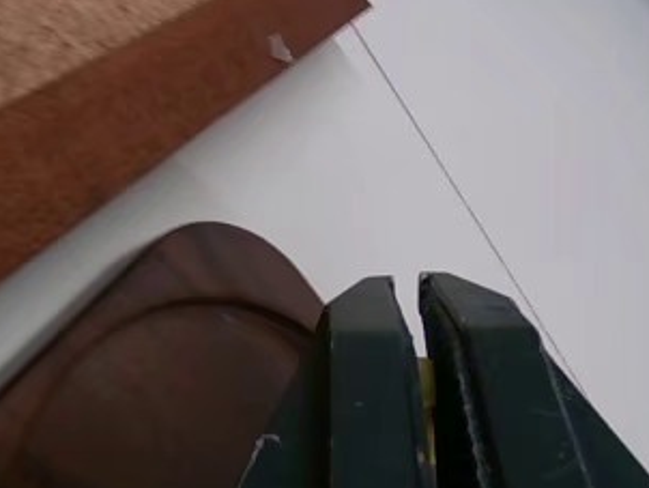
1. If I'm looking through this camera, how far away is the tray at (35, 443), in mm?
Approx. 96 millimetres.
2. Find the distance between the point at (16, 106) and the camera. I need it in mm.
Approx. 105 millimetres.
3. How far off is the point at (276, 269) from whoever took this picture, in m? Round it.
Approx. 0.14 metres.
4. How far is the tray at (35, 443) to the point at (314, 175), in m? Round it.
Approx. 0.08 metres.
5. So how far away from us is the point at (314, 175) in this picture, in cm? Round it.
Approx. 16 centimetres.
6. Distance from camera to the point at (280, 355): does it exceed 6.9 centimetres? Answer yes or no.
Yes.
